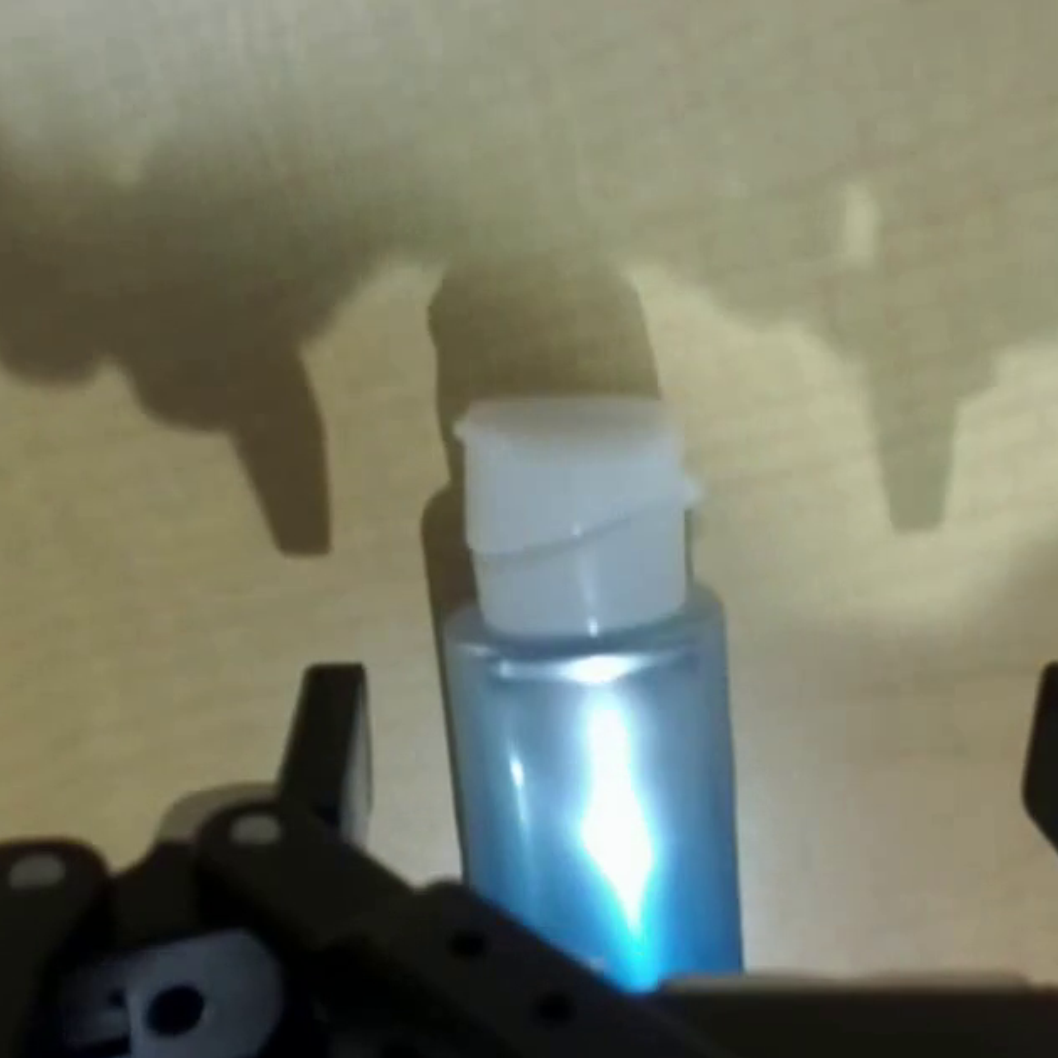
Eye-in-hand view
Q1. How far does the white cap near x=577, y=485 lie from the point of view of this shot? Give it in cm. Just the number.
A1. 16.5

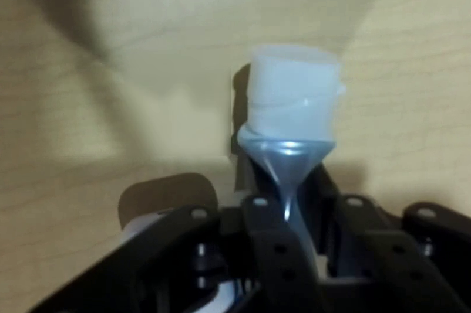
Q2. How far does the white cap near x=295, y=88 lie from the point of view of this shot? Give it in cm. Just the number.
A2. 14.9

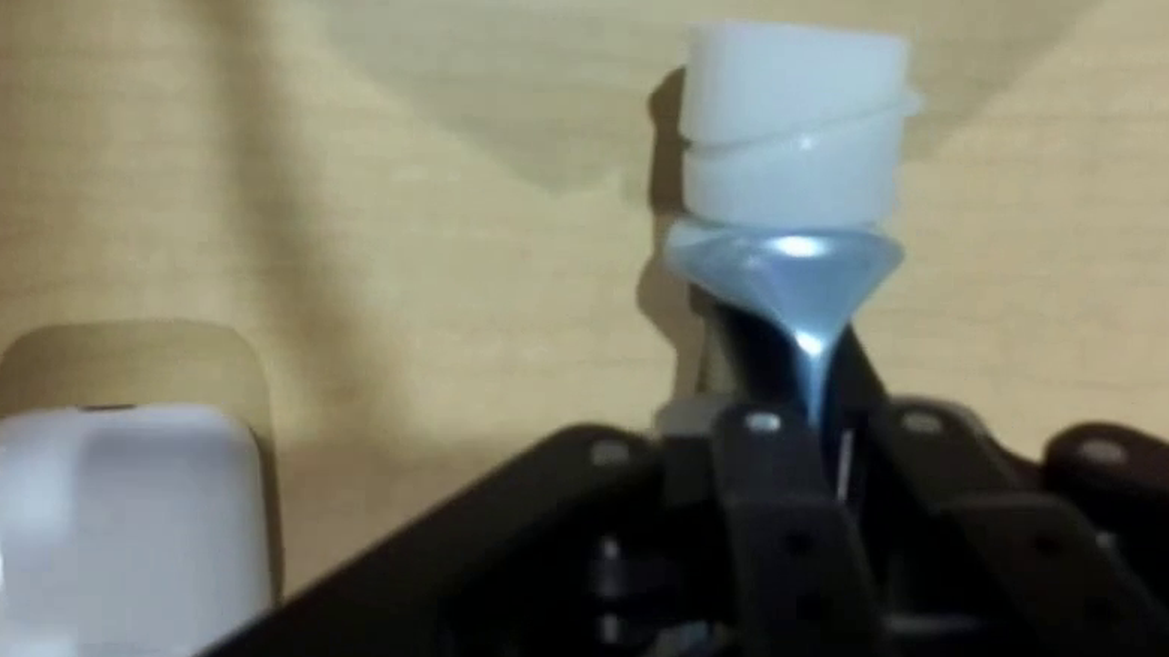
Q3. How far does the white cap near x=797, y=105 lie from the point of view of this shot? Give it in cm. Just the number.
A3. 14.7

